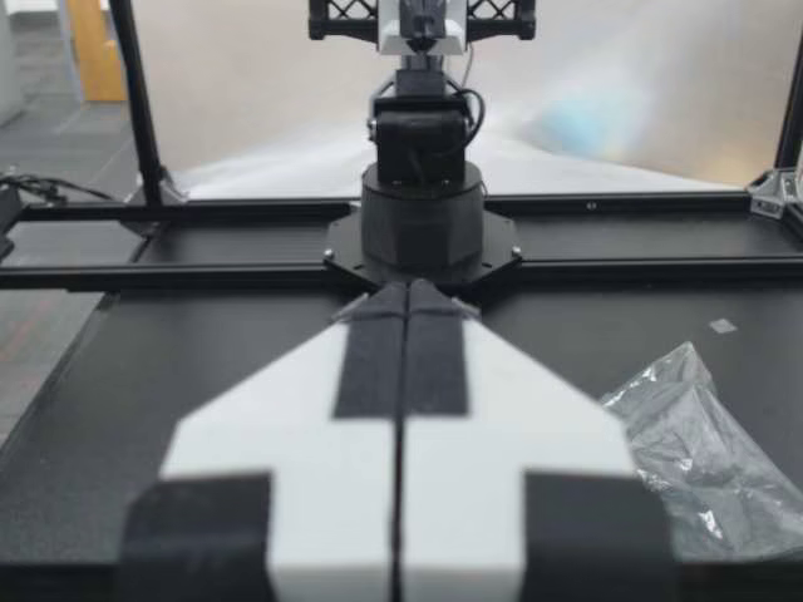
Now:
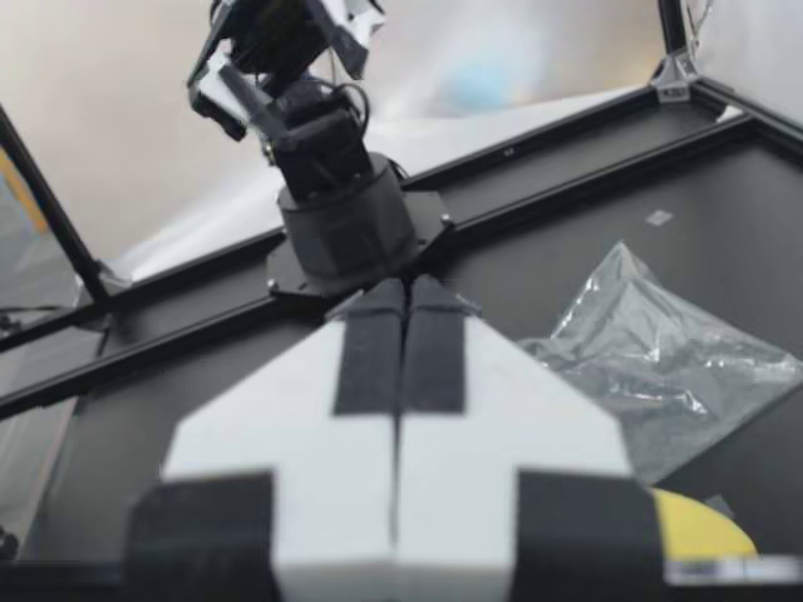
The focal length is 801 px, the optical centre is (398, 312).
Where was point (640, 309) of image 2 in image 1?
[694, 416]
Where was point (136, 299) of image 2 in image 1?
[187, 216]
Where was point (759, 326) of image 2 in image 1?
[795, 472]
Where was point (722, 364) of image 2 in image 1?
[749, 496]
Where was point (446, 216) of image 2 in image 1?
[517, 248]
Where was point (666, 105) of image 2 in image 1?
[755, 217]
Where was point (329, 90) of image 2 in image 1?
[452, 91]
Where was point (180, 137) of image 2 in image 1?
[282, 76]
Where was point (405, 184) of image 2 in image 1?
[485, 202]
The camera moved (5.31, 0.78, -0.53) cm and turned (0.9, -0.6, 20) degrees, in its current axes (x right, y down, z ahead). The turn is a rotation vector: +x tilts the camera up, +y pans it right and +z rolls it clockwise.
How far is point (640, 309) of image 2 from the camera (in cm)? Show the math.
In image 1: (694, 416)
Lens distortion: small
With the camera's turn undone = (694, 416) rotated by (-0.9, 0.6, -20) degrees = (724, 319)
Disparity in x = 724 - 640 = 84 px
Pixels from centre = 724 - 398 = 326 px
Depth = (focal length * move right - pixels from centre * move ahead) / disparity = (801 * 5.31 - 326 * (-0.53)) / 84 = (4253.31 - (-172.78)) / 84 = 4426.09 / 84 = 52.7 cm
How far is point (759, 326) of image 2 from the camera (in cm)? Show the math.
In image 1: (795, 472)
Lens distortion: small
With the camera's turn undone = (795, 472) rotated by (-0.9, 0.6, -20) degrees = (839, 338)
Disparity in x = 839 - 759 = 80 px
Pixels from centre = 839 - 398 = 441 px
Depth = (focal length * move right - pixels from centre * move ahead) / disparity = (801 * 5.31 - 441 * (-0.53)) / 80 = (4253.31 - (-233.73)) / 80 = 4487.04 / 80 = 56.1 cm
